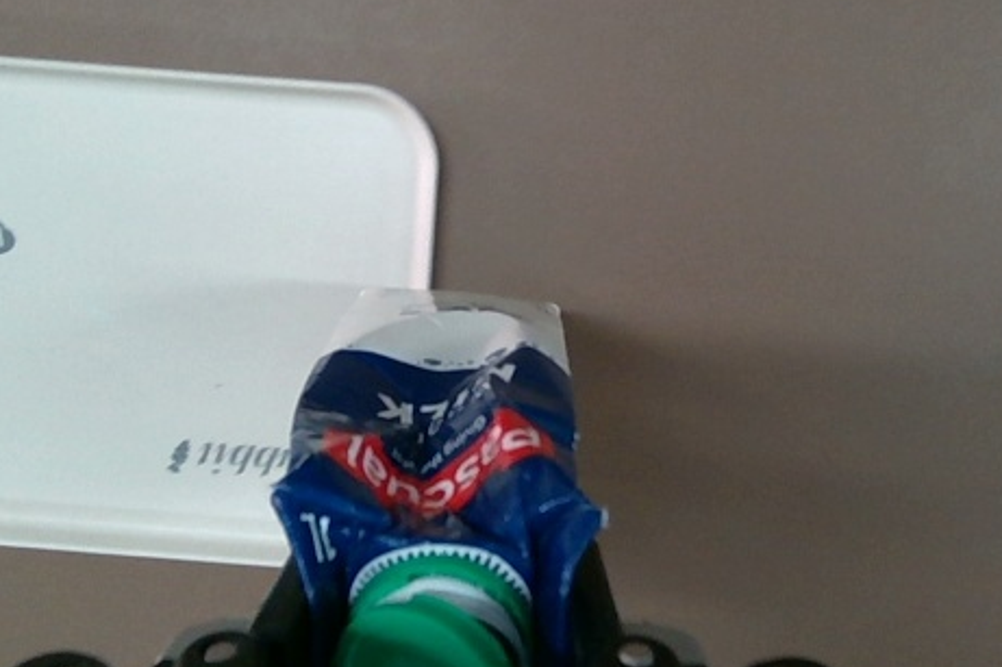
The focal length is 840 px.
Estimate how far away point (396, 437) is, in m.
0.164
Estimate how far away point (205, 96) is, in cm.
35.9
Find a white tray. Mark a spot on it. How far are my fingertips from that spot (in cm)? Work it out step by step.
Where the fingertips would meet: pixel (454, 587), depth ≈ 16.4 cm
White tray: pixel (85, 272), depth ≈ 37.0 cm
Forward = object depth - fingertip depth = 37.0 - 16.4 = 20.6 cm
Right of the fingertips ≈ -17.7 cm
Down from the fingertips ≈ -6.4 cm
Total distance = √(forward² + right² + down²) = √(20.6² + (-17.7)² + (-6.4)²) = 27.9 cm
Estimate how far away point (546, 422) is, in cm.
16.6
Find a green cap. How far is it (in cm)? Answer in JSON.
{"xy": [433, 646], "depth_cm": 12.3}
